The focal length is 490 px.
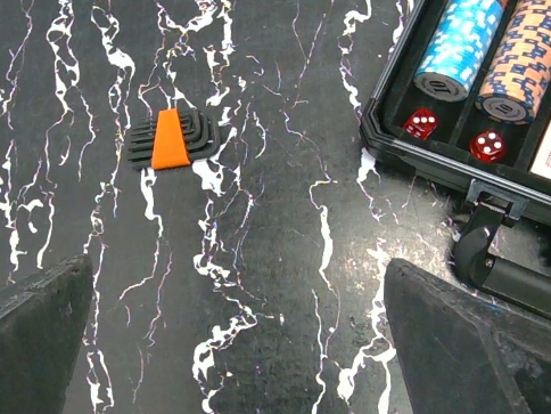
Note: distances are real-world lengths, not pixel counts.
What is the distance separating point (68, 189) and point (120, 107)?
85 mm

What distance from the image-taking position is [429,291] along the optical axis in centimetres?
11.8

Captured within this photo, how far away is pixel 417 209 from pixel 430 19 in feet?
0.454

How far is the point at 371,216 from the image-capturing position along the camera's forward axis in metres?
0.375

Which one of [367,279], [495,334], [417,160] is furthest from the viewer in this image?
[367,279]

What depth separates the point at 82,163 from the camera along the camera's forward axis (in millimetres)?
421

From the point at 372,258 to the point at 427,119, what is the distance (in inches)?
4.21

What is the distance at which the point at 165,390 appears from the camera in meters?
0.367

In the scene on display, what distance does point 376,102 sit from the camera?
13.43 inches

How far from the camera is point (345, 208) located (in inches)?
14.91

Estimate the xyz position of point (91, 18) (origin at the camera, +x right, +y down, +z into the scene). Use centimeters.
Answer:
(-17.5, -17.9, 45.6)

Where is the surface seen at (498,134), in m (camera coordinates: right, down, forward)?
(0.158, -0.052, 0.361)

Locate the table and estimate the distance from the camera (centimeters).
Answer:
(260,274), 37.7 centimeters

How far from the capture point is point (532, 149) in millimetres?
343

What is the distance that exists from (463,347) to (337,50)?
1.142ft

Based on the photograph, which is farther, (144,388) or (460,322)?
(144,388)

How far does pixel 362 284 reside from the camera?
364 mm

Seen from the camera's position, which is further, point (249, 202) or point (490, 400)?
point (249, 202)
